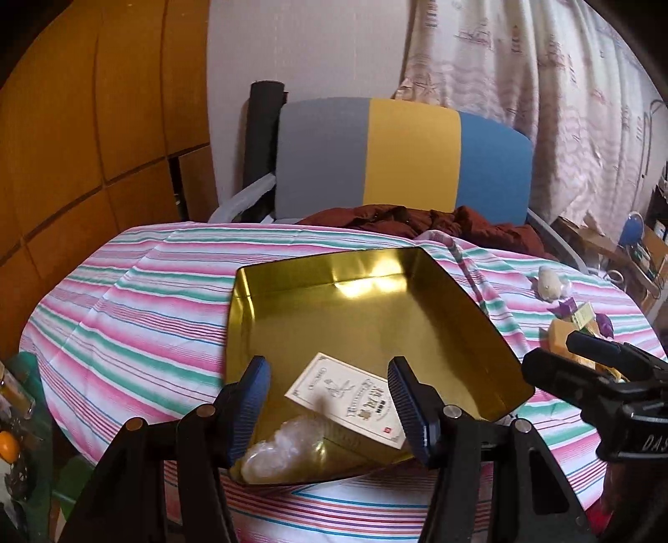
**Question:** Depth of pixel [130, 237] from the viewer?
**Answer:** The depth is 56.6 cm.

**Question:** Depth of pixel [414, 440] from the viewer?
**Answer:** The depth is 7.6 cm.

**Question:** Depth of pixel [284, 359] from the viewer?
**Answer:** The depth is 28.2 cm.

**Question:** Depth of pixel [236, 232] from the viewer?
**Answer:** The depth is 54.2 cm.

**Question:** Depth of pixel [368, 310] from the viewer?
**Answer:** The depth is 34.5 cm.

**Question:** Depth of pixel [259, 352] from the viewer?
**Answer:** The depth is 28.8 cm.

